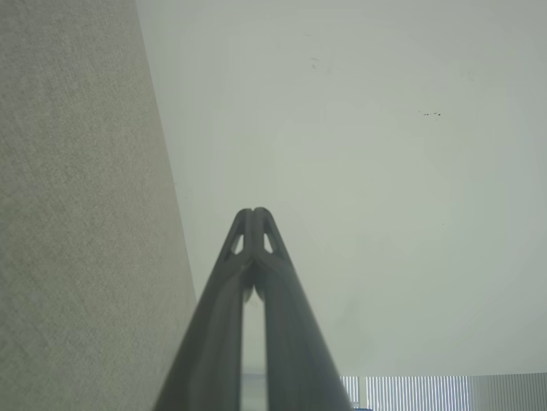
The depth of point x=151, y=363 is 0.33 m.
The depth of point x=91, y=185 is 0.22 m.
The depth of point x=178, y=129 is 0.59 m.
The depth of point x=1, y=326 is 0.14 m.
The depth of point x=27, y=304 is 0.16 m.
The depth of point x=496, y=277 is 0.75 m.
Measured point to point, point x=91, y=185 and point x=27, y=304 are 0.09 m apart.
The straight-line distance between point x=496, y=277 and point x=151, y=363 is 0.85 m.
